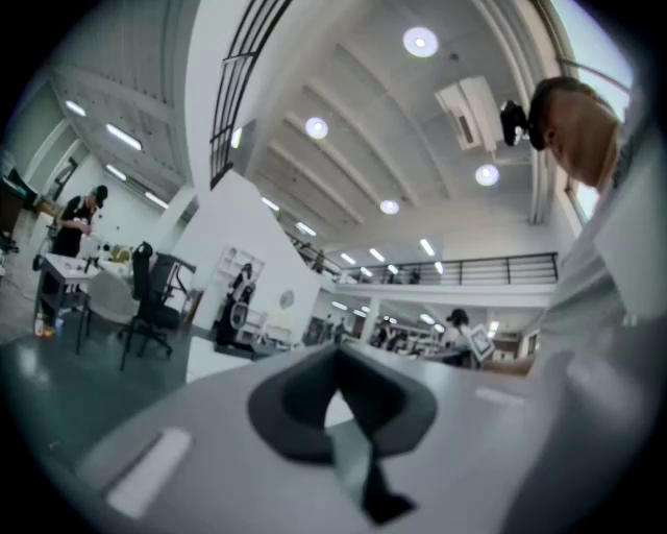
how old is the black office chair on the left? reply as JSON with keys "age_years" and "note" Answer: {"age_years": null, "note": "can't tell the chair's age from a photo"}
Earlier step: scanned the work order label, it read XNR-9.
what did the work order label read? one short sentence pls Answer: The work order label read XNR-9.
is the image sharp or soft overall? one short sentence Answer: It's fairly soft, with blurry detail across much of the frame.
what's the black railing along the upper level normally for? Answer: stopping people from falling
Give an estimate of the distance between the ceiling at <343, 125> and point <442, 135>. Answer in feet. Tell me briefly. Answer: About 9.5 feet, straight-line.
